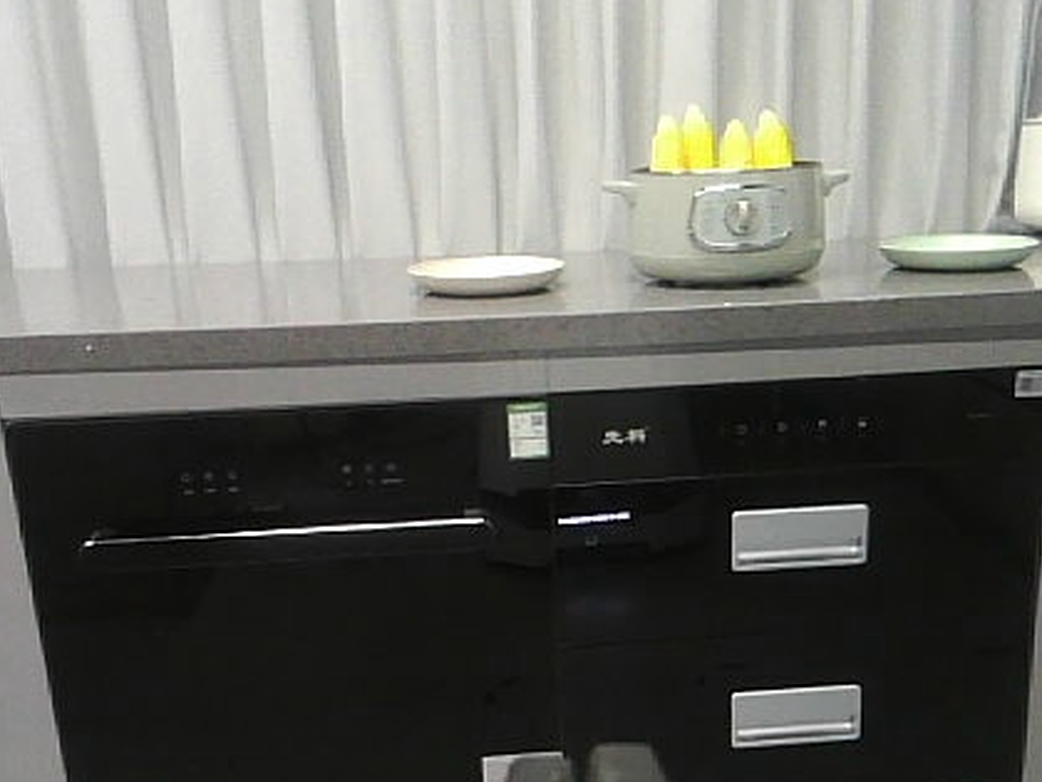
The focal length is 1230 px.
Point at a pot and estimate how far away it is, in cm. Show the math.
Location: (708, 227)
Edges: (725, 173), (730, 284)
Apparent size = √((730 - 725)² + (284 - 173)²) = 111 px
Physical size ≈ 12.7 cm
Distance = focal length × physical size / apparent size = 1230 × 12.7 / 111 = 140.7 cm
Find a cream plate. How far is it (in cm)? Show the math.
Location: (502, 271)
Edges: (410, 275), (556, 275)
Apparent size = 556 - 410 = 146 px
Physical size ≈ 17.7 cm
Distance = focal length × physical size / apparent size = 1230 × 17.7 / 146 = 149.1 cm
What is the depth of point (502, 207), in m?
1.94
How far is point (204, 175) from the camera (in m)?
1.88
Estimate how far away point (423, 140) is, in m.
1.91
